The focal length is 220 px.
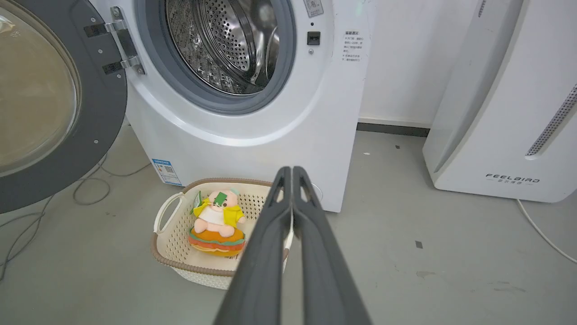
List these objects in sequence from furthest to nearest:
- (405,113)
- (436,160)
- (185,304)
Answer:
(405,113), (436,160), (185,304)

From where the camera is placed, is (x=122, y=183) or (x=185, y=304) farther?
(x=122, y=183)

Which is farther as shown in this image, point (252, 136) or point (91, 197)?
point (91, 197)

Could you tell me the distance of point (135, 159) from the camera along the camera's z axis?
0.949m

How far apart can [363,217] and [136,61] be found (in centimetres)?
71.9

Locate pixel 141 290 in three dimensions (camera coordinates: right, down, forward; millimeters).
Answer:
(-354, 319, 525)

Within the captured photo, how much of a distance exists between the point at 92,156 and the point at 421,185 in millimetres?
942

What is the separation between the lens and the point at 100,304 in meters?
0.502

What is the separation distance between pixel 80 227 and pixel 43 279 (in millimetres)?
167

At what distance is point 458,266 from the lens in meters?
0.535

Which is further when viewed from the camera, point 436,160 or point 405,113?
point 405,113

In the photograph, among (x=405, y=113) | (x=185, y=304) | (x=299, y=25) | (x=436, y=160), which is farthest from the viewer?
(x=405, y=113)

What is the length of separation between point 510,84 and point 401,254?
18.35 inches

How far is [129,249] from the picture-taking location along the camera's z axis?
61.3cm

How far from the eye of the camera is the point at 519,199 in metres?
0.654

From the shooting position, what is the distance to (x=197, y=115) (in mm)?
561

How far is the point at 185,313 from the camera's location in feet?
1.585

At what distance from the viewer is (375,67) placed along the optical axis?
2.734 feet

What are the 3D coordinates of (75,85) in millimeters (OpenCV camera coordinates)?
(-404, -142, 410)

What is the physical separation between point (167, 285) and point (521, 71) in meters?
0.934

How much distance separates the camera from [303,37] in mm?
395

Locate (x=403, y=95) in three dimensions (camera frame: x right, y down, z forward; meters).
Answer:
(0.464, -0.255, 0.872)

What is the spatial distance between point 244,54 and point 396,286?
33.75 inches
